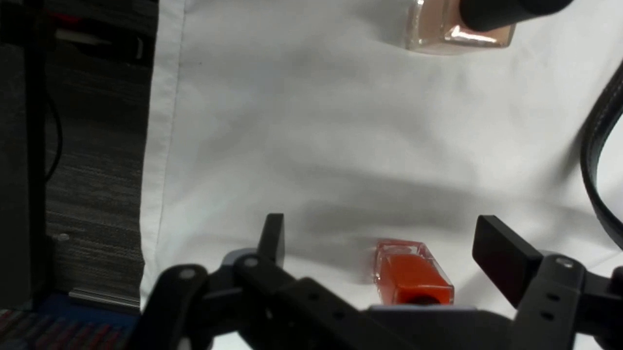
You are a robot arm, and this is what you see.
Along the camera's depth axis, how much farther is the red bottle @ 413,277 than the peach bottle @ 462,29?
Roughly 4.1 cm
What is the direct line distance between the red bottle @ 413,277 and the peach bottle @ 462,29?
Roughly 10.5 cm
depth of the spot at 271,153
Roughly 17.7 cm
